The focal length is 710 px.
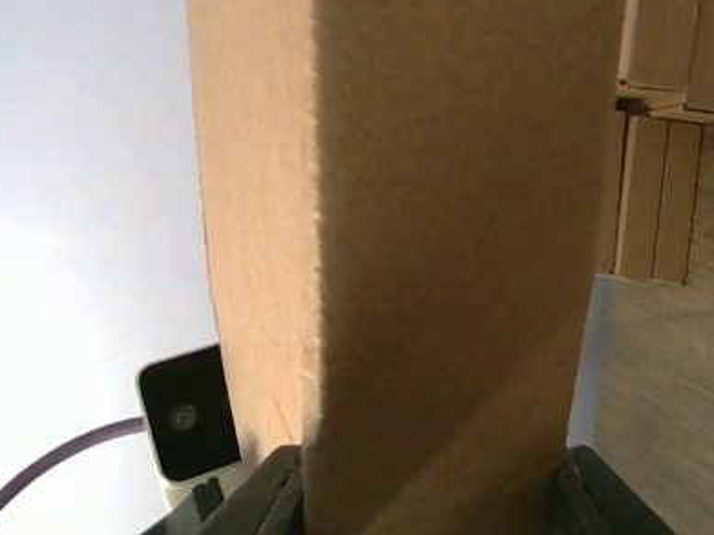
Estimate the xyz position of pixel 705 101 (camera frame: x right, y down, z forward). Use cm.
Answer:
(26.1, -12.4, 50.5)

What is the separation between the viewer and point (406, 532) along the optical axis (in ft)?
0.27

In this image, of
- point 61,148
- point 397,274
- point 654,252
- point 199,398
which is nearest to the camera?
point 397,274

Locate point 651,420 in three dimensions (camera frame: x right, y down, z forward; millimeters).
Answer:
(261, 137, 618)

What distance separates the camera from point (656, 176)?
56.1 centimetres

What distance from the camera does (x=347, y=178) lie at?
0.224 ft

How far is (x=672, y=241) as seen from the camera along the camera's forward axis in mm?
570

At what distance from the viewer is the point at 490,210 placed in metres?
0.07

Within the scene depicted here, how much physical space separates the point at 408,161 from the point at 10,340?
2.389 feet

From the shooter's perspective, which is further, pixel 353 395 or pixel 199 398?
pixel 199 398

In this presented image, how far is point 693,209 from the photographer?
57.0 cm

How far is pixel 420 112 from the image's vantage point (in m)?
0.07

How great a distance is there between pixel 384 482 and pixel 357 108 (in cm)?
4.1

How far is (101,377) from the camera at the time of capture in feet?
2.38

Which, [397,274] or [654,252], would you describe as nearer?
[397,274]

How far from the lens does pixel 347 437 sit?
7.7 cm

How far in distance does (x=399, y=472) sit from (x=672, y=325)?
0.58m

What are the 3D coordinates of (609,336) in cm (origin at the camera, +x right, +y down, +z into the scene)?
(25.6, 7.1, 70.7)

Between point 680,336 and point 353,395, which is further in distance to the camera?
point 680,336

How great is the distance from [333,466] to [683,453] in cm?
57.0

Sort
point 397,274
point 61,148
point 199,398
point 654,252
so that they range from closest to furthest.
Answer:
1. point 397,274
2. point 199,398
3. point 654,252
4. point 61,148

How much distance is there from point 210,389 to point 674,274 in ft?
1.48

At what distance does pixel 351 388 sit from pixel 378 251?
0.01 m
